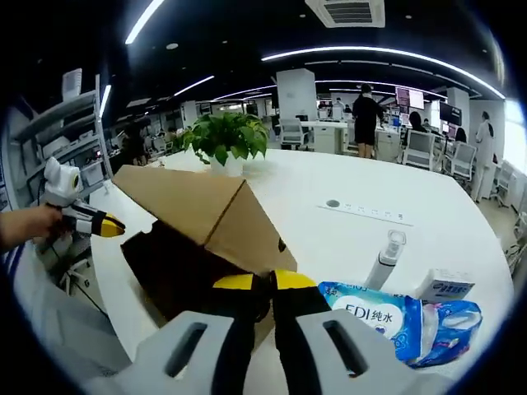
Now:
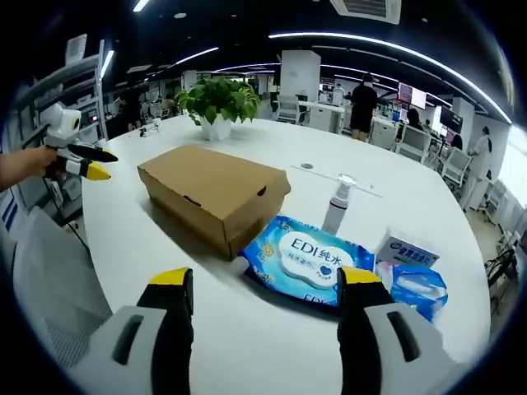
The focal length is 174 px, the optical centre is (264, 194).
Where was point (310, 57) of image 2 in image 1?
[304, 75]
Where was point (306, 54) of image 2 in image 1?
[300, 73]
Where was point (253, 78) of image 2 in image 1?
[251, 103]
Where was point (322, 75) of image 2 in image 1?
[318, 91]
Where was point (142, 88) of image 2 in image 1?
[144, 122]
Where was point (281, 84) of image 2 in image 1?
[279, 106]
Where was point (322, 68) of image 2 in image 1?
[317, 85]
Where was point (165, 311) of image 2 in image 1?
on the gripper
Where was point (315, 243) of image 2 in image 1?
[366, 304]
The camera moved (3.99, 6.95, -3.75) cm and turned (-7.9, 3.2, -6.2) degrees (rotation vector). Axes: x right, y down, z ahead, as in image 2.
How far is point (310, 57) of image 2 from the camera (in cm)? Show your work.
Match in image 1: (304, 75)
Lens distortion: too large to triangulate
Depth by eye ≈ 403.4 cm
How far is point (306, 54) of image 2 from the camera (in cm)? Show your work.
Match in image 1: (300, 73)
Lens distortion: too large to triangulate
Depth by eye ≈ 402.4 cm
